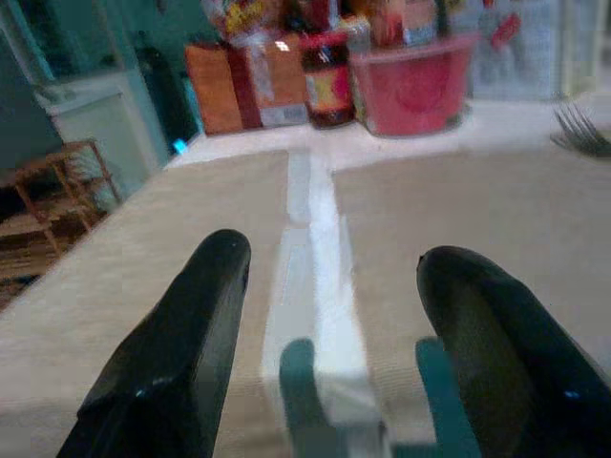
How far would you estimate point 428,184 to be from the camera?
291 mm

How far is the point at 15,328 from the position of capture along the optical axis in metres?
0.220

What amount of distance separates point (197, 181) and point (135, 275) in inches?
6.64

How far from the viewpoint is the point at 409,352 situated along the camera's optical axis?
15.6cm

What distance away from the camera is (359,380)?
151mm

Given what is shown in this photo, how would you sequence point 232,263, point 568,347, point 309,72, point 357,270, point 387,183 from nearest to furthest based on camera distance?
point 568,347 → point 232,263 → point 357,270 → point 387,183 → point 309,72

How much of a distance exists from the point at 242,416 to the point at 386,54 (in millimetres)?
334

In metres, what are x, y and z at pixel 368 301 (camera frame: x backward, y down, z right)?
(-0.186, 0.036, 0.029)

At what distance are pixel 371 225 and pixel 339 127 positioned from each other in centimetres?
27.3

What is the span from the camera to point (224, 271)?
84 mm

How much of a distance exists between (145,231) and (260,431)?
0.655 ft

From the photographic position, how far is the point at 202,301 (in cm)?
7.2

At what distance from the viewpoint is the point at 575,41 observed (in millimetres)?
408

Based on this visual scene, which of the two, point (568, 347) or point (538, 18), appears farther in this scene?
point (538, 18)

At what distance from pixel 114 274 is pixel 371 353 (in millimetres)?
183

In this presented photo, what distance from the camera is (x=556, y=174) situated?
0.269 meters

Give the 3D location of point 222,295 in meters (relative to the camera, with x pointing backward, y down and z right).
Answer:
(-0.078, 0.014, -0.017)

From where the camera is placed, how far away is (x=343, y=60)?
459mm

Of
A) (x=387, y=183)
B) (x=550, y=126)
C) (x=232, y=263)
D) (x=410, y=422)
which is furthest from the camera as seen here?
(x=550, y=126)

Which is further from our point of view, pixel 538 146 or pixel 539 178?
pixel 538 146

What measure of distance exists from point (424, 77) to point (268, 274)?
0.262 m

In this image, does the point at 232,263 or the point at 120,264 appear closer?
the point at 232,263

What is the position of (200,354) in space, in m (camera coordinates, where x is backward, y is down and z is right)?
(-0.064, 0.021, -0.018)
